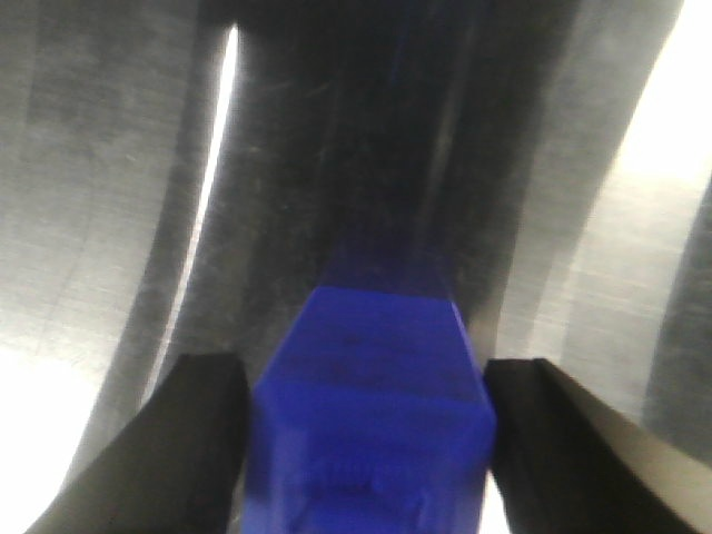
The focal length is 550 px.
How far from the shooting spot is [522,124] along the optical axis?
0.154 metres

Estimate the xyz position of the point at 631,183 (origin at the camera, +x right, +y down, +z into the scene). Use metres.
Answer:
(0.078, -0.019, 0.156)

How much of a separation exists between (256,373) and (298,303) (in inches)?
1.09

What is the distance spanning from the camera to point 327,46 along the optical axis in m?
0.154

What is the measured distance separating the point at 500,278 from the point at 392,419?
0.258ft

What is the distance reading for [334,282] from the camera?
6.42 inches

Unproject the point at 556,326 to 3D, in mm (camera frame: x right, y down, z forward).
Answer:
(59, 23, 162)

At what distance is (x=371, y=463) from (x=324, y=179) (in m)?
0.089

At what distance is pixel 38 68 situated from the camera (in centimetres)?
16.0

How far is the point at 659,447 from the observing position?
78mm

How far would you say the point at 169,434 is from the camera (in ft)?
0.273

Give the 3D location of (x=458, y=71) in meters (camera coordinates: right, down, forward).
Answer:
(0.029, -0.049, 0.153)

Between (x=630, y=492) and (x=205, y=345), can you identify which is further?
(x=205, y=345)

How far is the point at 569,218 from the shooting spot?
158 mm

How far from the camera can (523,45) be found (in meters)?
0.152

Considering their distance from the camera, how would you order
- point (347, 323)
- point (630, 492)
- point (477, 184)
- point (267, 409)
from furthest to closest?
point (477, 184) > point (347, 323) > point (267, 409) > point (630, 492)

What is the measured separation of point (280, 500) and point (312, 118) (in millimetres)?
102

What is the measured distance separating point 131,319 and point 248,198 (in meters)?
0.052

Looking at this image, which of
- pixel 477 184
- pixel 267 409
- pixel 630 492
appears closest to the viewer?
pixel 630 492

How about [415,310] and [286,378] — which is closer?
[286,378]

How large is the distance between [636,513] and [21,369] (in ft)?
0.572

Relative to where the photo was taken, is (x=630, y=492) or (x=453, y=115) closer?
(x=630, y=492)

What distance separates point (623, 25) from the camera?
149mm
